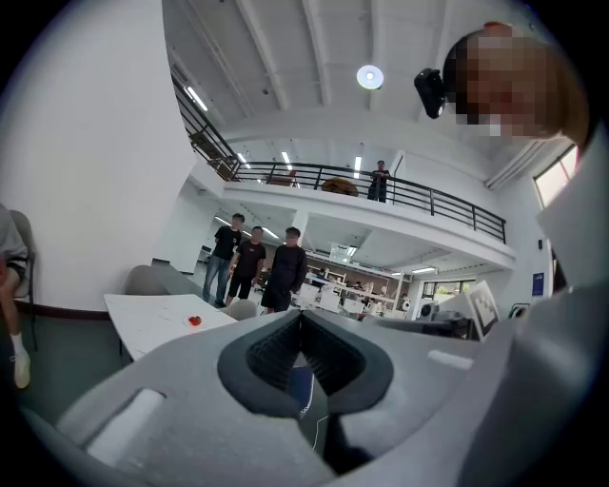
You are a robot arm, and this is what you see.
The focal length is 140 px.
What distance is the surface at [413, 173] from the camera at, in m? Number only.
3.027

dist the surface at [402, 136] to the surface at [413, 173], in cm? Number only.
122.4

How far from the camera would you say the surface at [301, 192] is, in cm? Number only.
287.6

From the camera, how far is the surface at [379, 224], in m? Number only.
2.478

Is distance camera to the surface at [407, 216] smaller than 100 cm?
no

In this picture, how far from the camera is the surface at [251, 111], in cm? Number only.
422.3

